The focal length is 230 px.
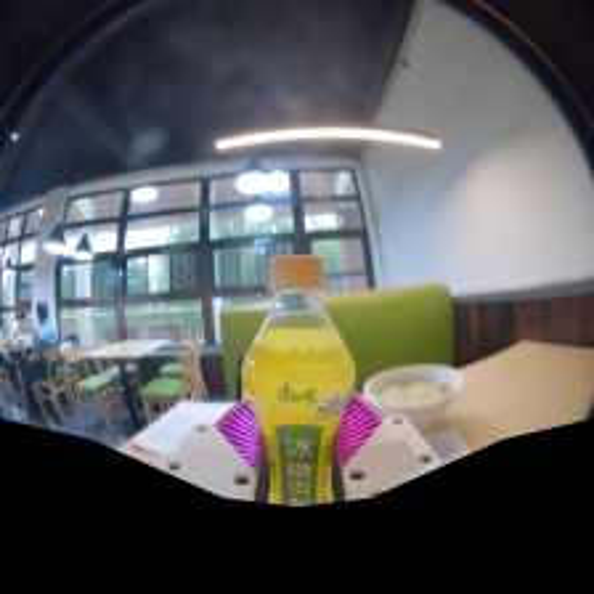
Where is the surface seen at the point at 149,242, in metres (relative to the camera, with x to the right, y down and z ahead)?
(-2.114, -0.755, 2.739)

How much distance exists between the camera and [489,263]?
3.396 ft

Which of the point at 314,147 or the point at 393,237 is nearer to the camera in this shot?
the point at 393,237

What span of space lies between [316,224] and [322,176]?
0.830 metres

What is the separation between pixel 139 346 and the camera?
1.985m

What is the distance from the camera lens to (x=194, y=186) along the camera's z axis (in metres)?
2.899

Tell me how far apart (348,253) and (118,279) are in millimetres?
3381

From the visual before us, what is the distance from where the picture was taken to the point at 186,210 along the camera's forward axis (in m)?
2.878

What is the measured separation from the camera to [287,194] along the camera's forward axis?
10.360 ft

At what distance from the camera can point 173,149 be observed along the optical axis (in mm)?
2287

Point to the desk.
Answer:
(531, 388)

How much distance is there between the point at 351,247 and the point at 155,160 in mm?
3180

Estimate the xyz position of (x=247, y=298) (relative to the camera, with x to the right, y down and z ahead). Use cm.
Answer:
(-67.5, 3.5, 304.9)

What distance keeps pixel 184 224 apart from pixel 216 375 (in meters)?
2.084

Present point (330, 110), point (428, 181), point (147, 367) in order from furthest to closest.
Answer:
point (147, 367), point (330, 110), point (428, 181)

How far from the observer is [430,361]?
1.159 m

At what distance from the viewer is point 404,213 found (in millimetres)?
2117

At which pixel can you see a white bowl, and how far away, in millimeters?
(412, 391), 402 millimeters

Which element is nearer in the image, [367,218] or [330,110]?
[330,110]
